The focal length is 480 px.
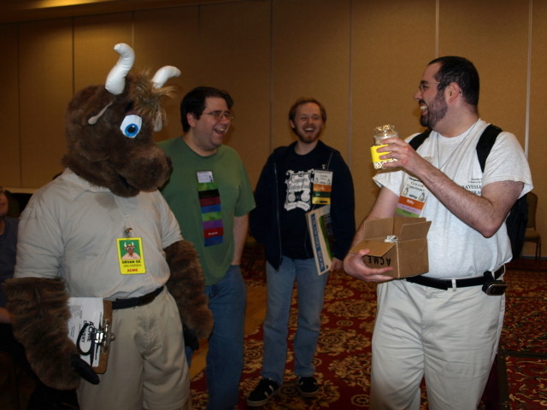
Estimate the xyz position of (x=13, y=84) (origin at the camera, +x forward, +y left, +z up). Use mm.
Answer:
(9727, 5314, 2452)

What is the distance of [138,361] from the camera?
68.5 inches

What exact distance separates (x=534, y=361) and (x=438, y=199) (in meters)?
2.53

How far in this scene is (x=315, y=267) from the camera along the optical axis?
9.89 feet

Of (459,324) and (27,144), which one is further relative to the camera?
(27,144)

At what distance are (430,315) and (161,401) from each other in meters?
1.08

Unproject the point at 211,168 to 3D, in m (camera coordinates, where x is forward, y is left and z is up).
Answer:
(2.55, 0.33, 0.19)

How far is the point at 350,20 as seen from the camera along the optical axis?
24.0 ft

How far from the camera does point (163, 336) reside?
1.80m

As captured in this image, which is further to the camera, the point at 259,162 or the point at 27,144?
the point at 27,144

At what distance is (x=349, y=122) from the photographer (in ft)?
24.6

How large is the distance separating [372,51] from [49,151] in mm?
6431

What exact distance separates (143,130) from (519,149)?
4.61ft

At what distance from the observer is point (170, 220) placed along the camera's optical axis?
6.63ft

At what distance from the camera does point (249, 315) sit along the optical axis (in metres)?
4.52

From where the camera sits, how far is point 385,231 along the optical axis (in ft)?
6.14

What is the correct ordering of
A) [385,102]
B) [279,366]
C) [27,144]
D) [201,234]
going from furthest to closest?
[27,144] > [385,102] > [279,366] > [201,234]

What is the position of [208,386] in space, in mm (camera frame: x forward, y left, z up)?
(2605, 358, -993)

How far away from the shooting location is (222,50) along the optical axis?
8.12m

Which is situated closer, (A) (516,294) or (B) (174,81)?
(A) (516,294)

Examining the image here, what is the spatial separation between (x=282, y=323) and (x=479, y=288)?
4.77ft

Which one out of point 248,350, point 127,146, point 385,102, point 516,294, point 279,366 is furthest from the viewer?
point 385,102

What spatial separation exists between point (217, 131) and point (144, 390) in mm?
1312
